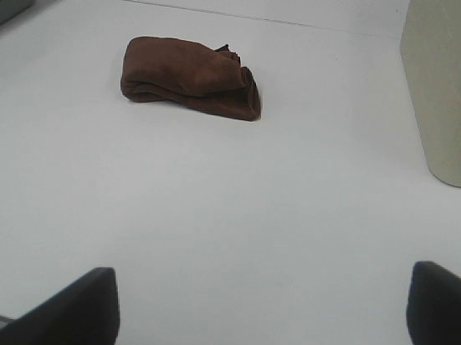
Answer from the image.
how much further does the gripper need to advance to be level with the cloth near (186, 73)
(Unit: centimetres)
43 cm

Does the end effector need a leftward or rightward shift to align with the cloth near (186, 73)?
left

